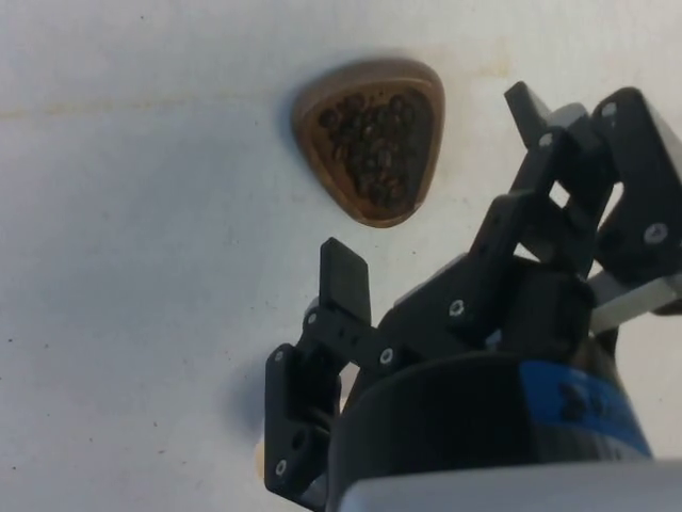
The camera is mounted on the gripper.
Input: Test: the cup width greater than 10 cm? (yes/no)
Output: no
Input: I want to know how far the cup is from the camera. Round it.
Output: about 34 cm
